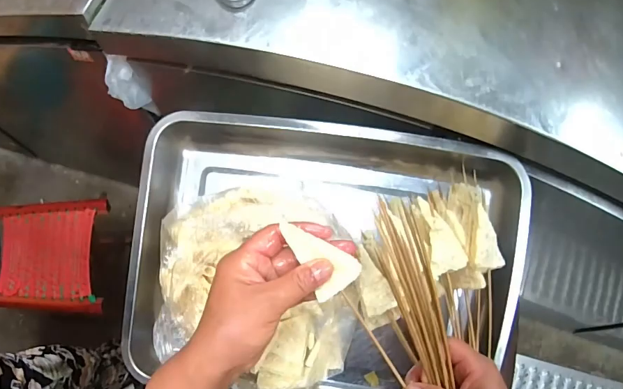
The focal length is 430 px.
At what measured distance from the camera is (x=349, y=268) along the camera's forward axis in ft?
1.033

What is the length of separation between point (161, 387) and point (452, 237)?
0.892 ft

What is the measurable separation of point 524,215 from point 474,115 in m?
0.119

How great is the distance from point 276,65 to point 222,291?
0.338 meters

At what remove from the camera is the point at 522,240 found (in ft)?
1.260

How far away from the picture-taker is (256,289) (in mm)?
287

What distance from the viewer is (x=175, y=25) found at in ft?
1.208

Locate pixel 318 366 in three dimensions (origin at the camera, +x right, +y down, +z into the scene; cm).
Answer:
(1.3, 16.9, 40.5)

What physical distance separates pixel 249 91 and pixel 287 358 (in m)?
0.338

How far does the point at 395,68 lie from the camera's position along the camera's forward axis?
34.6cm

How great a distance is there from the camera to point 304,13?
369 mm

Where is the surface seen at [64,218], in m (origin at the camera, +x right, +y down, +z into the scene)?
(-0.524, 0.046, 0.811)

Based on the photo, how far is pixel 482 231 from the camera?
37.4 centimetres

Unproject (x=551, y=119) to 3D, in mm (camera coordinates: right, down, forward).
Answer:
(214, -67, 331)

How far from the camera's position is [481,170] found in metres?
0.422

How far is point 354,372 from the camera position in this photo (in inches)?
17.07
